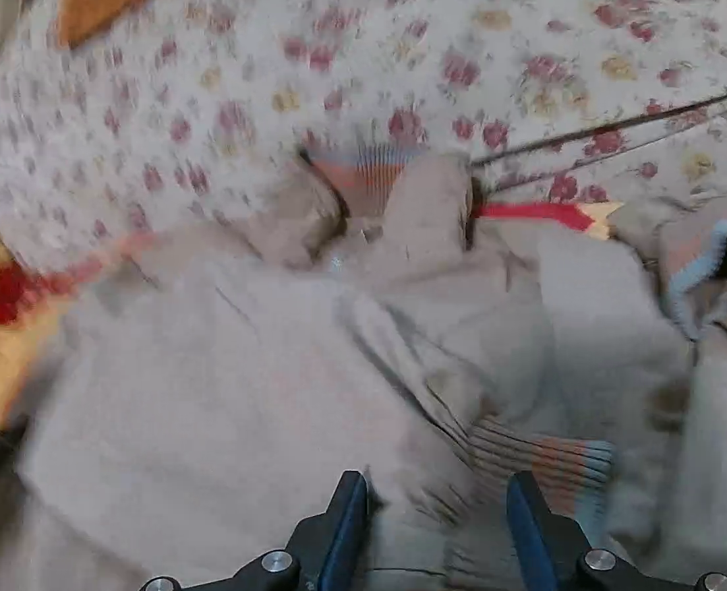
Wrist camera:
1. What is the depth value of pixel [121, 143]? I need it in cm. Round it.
34cm
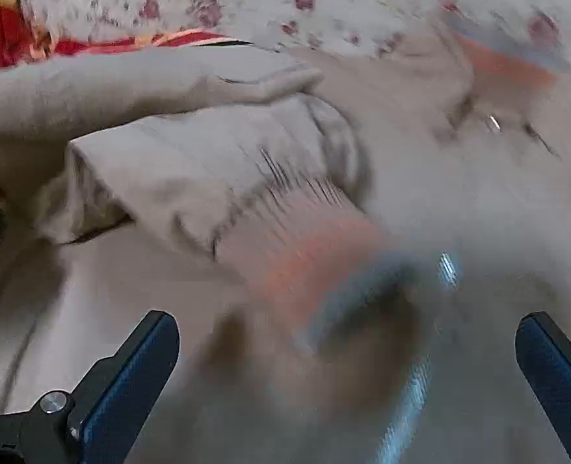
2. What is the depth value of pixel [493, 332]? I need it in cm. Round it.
13cm
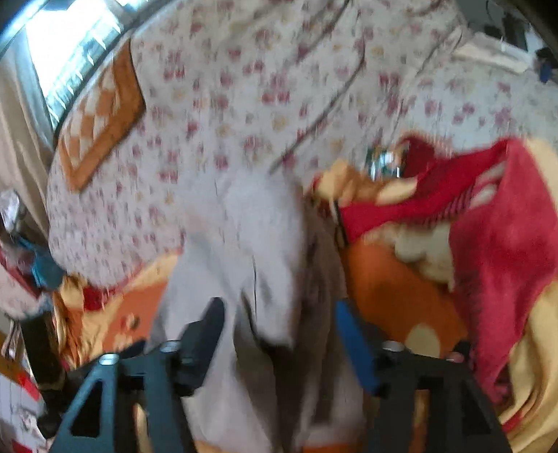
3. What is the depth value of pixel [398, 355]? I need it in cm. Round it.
6cm
